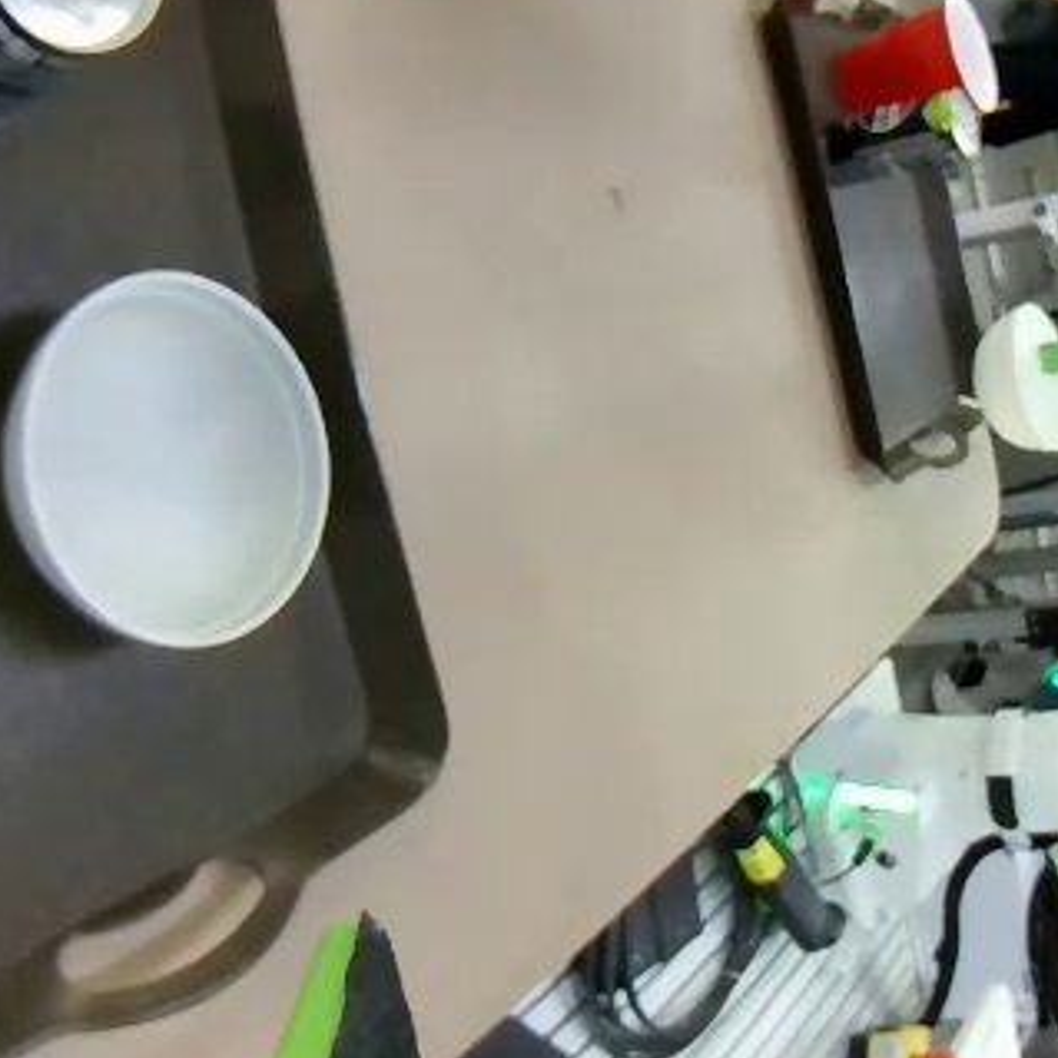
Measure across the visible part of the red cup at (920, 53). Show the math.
True size ≈ 12.5 cm
Endpoints: (836, 56), (989, 52)
Size in pixels = sqrt((989 - 836)^2 + (56 - 52)^2) = 153 px
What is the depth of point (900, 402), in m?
0.98
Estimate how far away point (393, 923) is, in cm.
45.1
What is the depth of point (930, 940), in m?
1.25
